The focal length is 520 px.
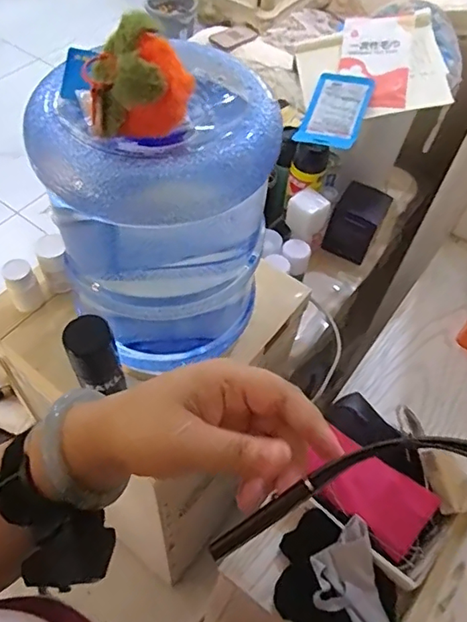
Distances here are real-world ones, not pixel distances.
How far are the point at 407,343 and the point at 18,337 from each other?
0.573m

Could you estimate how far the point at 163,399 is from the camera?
0.293m

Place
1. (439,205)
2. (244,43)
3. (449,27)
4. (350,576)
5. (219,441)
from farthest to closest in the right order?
(244,43) > (449,27) > (439,205) > (350,576) > (219,441)

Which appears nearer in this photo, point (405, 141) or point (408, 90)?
point (408, 90)

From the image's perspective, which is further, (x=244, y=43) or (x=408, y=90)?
(x=244, y=43)

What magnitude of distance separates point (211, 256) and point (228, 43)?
4.025 feet

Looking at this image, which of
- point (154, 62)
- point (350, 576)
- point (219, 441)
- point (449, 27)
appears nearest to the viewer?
point (219, 441)

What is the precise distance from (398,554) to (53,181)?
553 mm

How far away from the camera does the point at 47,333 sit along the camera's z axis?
611 millimetres

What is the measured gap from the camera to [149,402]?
0.973ft

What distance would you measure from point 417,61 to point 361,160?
0.710 ft

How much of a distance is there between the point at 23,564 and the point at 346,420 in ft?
1.431

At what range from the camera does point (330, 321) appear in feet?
3.530

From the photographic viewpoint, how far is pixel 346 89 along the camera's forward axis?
96.9 centimetres

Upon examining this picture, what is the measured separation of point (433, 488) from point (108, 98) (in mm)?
551

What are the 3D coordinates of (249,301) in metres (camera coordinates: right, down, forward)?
(0.017, -0.010, 0.569)

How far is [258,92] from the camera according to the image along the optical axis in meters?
0.407

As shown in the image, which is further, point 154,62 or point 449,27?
point 449,27

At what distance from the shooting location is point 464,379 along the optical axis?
0.799 meters

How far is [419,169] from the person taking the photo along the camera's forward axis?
1.308 metres

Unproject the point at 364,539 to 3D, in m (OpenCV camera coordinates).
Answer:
(0.142, 0.251, 0.583)

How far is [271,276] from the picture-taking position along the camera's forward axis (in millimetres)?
684

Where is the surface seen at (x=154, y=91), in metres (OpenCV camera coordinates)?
(-0.052, -0.145, 0.338)
